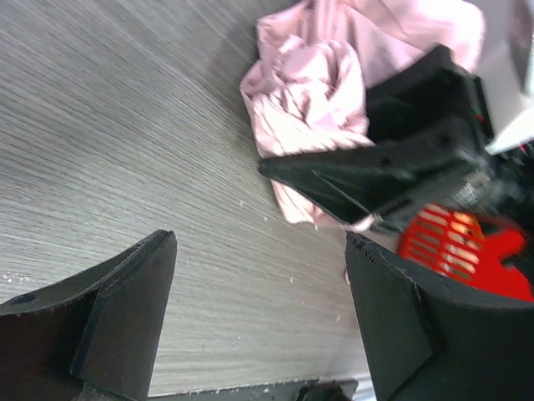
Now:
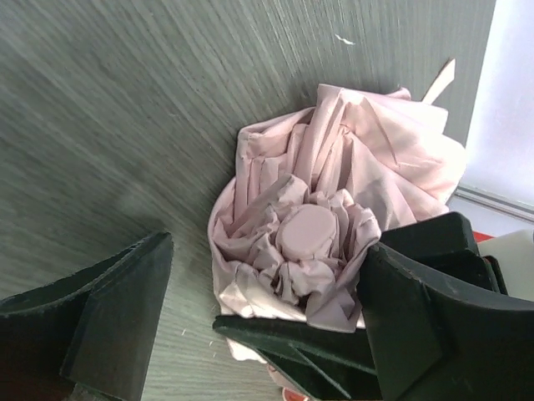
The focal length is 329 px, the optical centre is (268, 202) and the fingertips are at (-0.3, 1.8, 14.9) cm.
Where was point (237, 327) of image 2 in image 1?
[273, 164]
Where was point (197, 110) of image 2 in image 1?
[211, 13]
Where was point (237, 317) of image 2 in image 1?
[273, 158]
